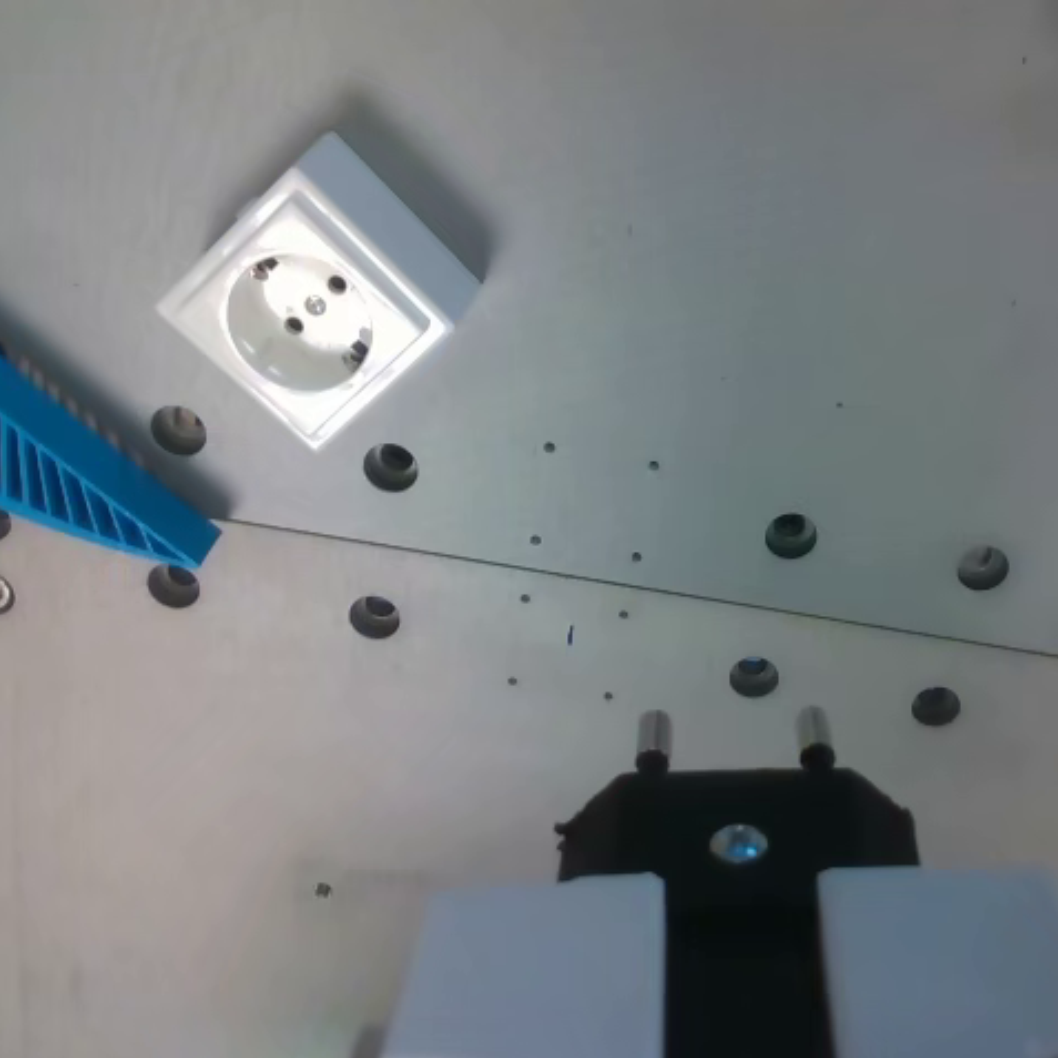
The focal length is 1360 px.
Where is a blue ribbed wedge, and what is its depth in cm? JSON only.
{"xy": [83, 480], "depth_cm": 42.4}
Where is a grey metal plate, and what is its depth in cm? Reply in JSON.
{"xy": [837, 287], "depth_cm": 43.2}
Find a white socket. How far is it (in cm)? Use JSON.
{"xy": [320, 313], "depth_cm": 40.1}
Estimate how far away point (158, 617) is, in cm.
48.5
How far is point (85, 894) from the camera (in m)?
0.544
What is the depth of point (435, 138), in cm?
41.1
